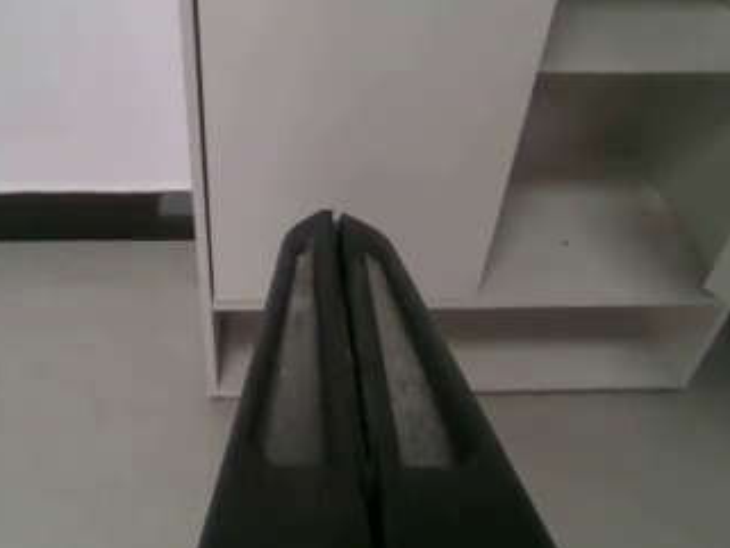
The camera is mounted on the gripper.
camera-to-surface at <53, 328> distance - 78.8 centimeters.
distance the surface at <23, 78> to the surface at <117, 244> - 22.3 centimeters.
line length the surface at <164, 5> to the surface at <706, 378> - 69.6 centimeters.
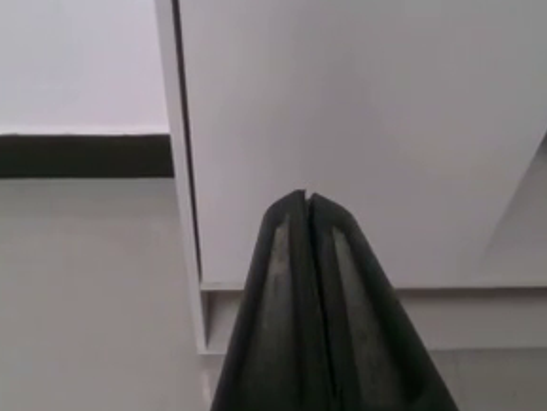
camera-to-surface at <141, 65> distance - 68.0 centimeters.
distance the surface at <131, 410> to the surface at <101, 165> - 31.2 centimeters.
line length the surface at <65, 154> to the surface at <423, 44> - 52.2 centimeters.
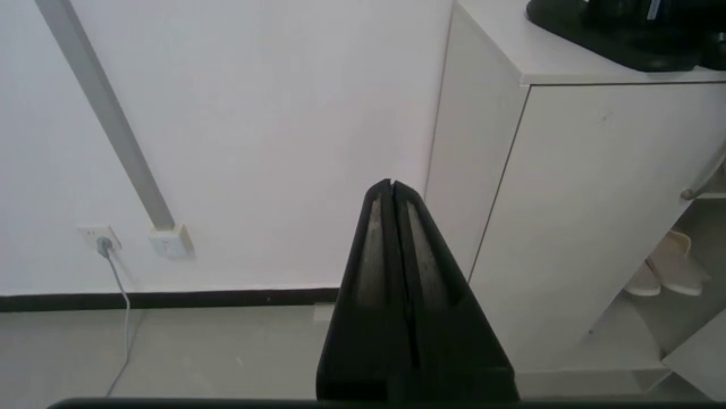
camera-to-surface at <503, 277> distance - 50.8 centimeters.
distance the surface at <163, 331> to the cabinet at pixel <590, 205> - 97.3 centimeters.
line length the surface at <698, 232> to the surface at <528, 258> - 45.0 centimeters.
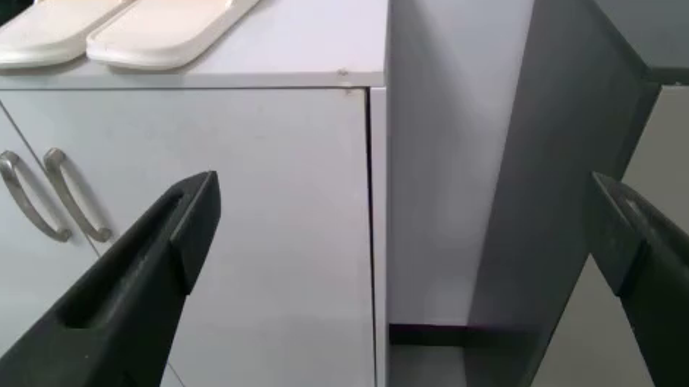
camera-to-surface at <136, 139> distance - 37.6 centimeters.
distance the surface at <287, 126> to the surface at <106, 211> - 19.6 centimeters.
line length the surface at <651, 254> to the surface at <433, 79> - 57.9 centimeters.
